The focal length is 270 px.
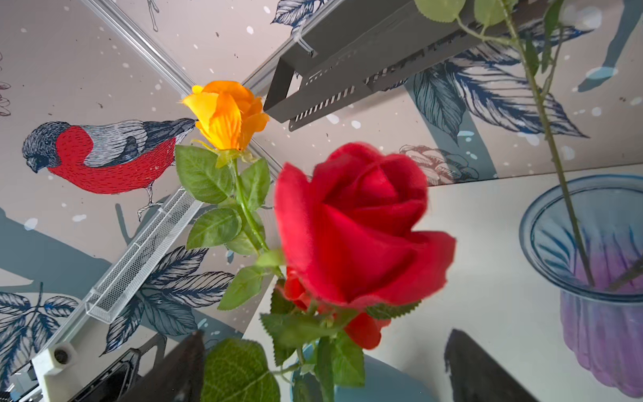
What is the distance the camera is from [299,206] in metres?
0.08

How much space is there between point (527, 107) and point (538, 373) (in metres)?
0.36

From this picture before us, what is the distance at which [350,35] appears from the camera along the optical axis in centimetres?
40.3

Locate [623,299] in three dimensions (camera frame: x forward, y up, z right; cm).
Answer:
(16.7, -5.8, 19.1)

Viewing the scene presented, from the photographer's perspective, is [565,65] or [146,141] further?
[146,141]

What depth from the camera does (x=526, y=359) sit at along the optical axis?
35.1 cm

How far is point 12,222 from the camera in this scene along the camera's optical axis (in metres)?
0.57

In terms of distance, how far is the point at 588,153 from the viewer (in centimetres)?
42.6

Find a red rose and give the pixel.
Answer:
(355, 221)

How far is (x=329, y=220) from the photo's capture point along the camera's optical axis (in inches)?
3.12

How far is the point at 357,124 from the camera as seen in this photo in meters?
0.63

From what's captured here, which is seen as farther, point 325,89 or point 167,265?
point 167,265

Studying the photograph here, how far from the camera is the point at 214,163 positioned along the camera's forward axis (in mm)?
246

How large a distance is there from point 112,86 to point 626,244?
0.96 meters

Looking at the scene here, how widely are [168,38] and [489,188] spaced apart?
0.82 meters

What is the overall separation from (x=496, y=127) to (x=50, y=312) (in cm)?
98.0

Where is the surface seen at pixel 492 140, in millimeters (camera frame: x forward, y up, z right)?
(494, 108, 322)

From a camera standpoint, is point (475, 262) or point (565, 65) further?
point (475, 262)
